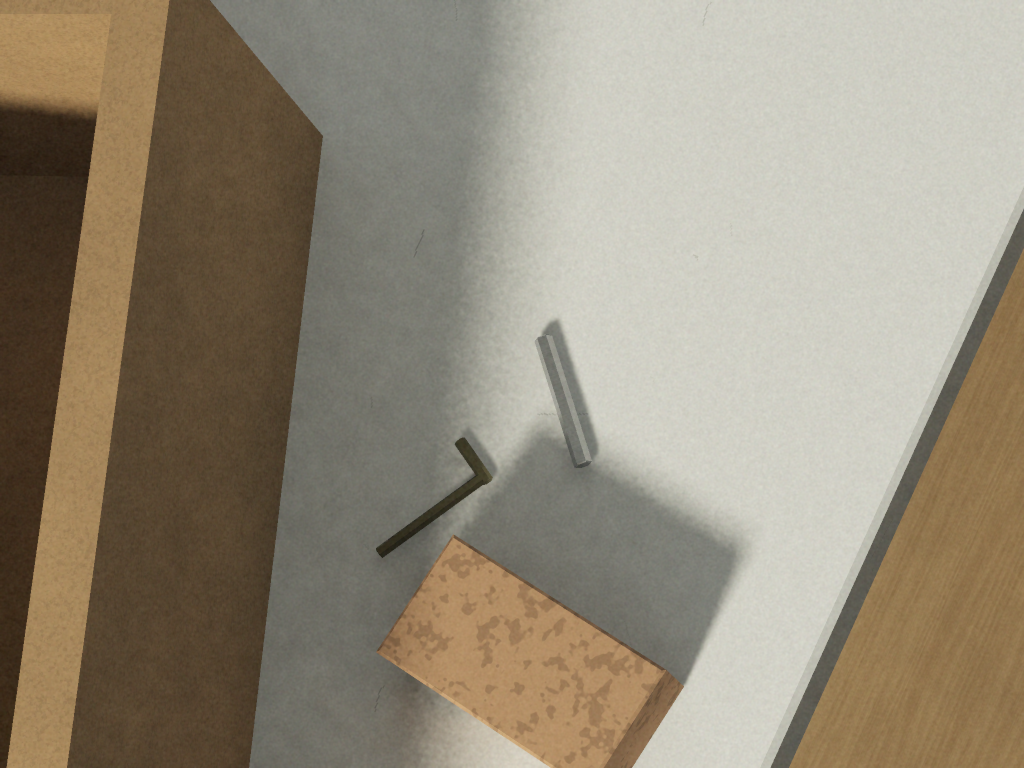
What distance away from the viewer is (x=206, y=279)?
65.0cm

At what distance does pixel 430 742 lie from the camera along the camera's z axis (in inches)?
26.94

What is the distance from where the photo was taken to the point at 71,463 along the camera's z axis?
595 millimetres

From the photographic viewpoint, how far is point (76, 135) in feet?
2.333

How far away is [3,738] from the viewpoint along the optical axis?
2.321 feet

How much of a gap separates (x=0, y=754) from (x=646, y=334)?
0.204 m

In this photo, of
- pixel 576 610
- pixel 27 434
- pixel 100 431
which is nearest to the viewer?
pixel 100 431

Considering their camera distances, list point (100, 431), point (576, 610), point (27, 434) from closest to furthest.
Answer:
1. point (100, 431)
2. point (576, 610)
3. point (27, 434)

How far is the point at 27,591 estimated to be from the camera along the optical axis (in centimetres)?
71.7

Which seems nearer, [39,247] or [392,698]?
[392,698]

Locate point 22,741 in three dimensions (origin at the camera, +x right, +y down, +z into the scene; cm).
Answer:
(-10.7, 7.8, 58.1)

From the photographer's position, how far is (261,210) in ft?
2.257

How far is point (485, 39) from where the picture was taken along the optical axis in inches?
28.83

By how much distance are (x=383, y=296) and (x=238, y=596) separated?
94 mm

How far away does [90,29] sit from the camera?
2.079 feet

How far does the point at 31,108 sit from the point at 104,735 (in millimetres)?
182

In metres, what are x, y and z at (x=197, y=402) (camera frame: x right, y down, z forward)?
(-0.076, 0.004, 0.647)

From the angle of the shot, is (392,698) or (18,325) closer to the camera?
(392,698)

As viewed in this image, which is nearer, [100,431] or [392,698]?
[100,431]

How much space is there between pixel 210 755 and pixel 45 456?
108 millimetres

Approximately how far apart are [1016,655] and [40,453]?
2.937ft

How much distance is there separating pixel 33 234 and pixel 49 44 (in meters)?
0.108

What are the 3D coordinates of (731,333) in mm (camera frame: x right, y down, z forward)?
(57, -13, 695)
